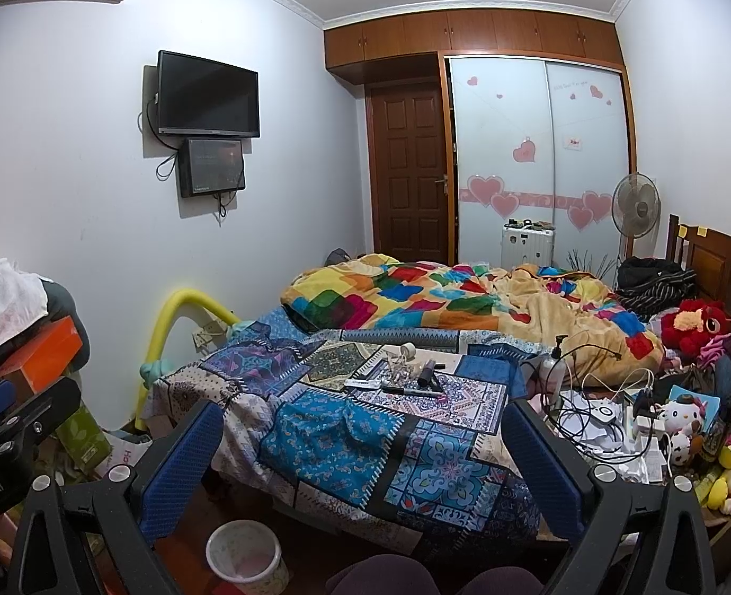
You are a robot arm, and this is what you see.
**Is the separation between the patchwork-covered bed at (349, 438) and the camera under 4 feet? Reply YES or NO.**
YES

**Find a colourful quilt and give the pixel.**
(450, 300)

